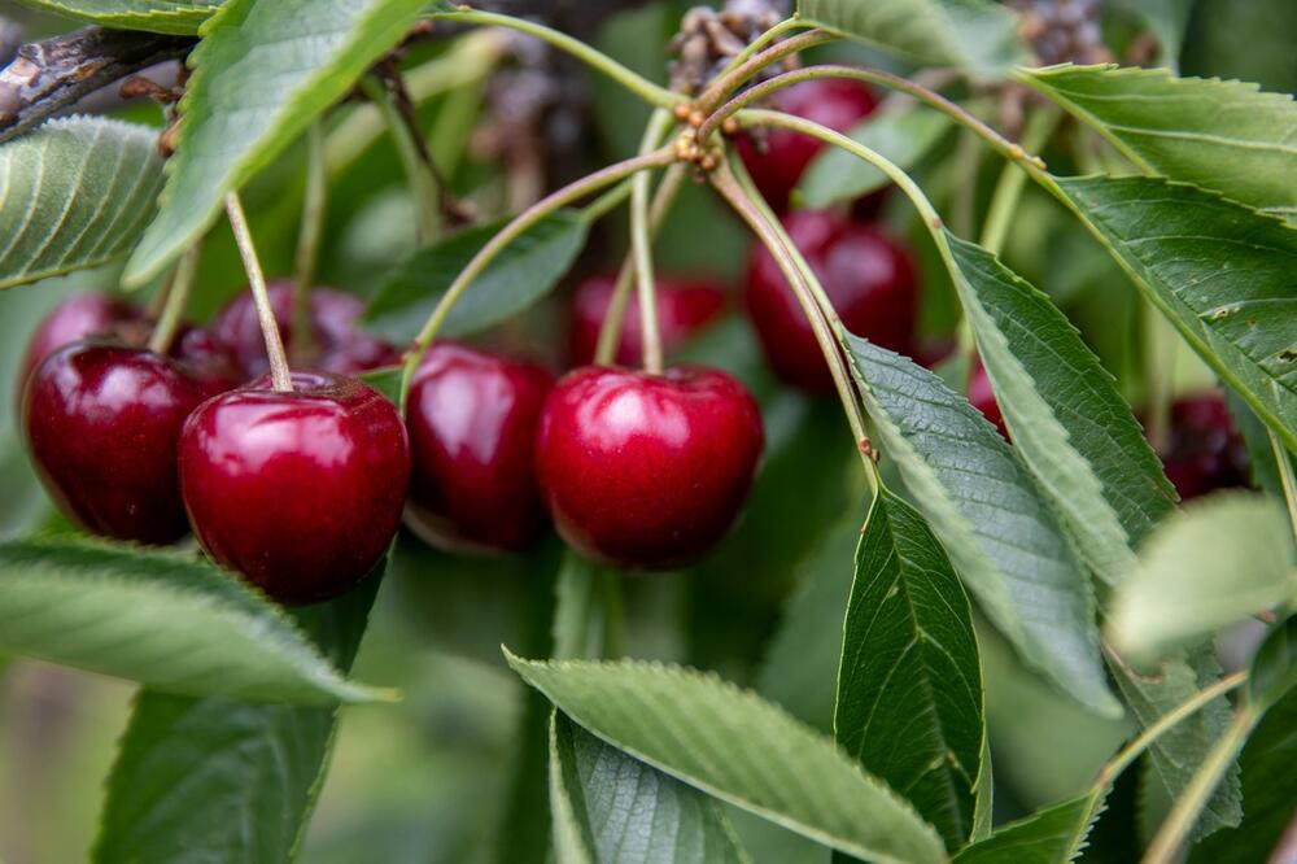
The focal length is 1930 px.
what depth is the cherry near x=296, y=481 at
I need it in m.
Depth: 0.208 m.
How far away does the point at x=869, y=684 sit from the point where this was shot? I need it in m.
0.210 m, roughly.
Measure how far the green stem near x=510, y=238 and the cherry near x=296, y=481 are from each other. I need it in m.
Straight line: 0.048 m.
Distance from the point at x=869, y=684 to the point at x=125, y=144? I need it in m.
About 0.105 m.
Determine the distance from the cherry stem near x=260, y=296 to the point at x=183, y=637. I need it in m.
About 0.048 m apart.
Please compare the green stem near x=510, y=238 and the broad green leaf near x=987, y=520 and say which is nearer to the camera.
The broad green leaf, I think.
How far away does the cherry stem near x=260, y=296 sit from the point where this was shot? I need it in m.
That's 0.218 m.
